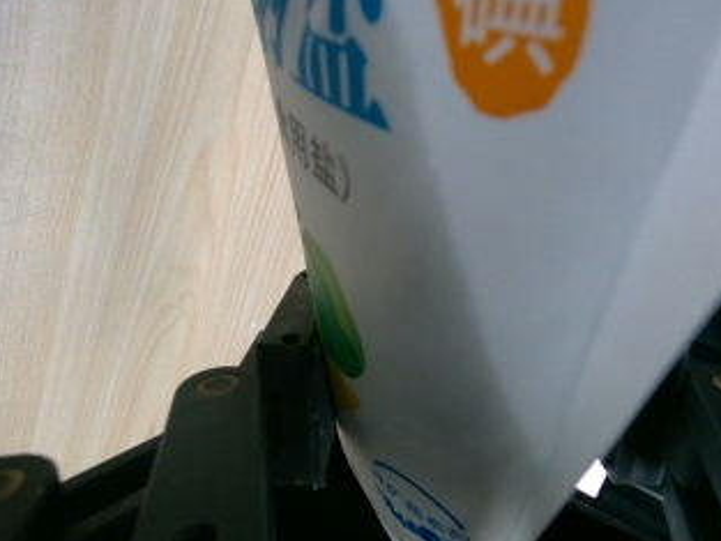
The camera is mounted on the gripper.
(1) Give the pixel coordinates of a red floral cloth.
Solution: I can't answer that: there isn't a red floral cloth in the photo.
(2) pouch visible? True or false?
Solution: True.
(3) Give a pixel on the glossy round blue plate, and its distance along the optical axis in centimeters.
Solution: This photo doesn't show any glossy round blue plate.
